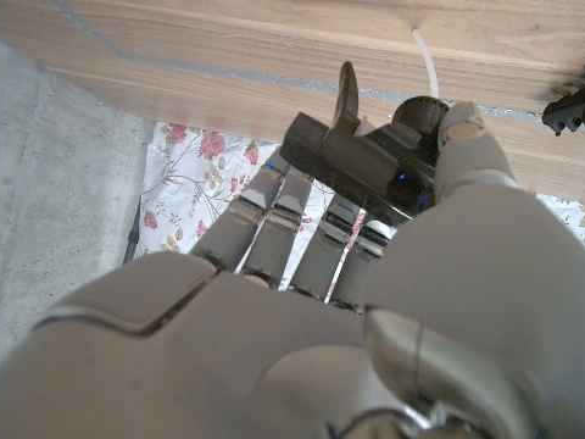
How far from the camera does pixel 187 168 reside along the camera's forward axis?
2.188 ft

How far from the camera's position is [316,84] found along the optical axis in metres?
0.327

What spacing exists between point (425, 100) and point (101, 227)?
2.486 ft

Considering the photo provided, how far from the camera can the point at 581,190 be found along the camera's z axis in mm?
410

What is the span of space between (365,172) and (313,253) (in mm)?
39

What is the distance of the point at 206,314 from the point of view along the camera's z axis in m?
0.065

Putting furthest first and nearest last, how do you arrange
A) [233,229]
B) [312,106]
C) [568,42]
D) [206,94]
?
[206,94] > [312,106] > [568,42] > [233,229]

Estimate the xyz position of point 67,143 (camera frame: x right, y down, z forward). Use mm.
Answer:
(-425, -134, 582)

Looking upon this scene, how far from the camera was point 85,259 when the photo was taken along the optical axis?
664 millimetres

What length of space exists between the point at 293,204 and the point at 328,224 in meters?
0.018

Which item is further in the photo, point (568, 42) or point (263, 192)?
point (568, 42)

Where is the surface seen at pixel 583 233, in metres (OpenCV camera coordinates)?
(0.565, 0.025, 0.462)

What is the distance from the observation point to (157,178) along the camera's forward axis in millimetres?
681

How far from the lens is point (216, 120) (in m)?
0.555

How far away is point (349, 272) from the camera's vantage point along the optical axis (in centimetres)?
11.4

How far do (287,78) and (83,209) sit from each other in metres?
0.547

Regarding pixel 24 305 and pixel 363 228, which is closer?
pixel 363 228
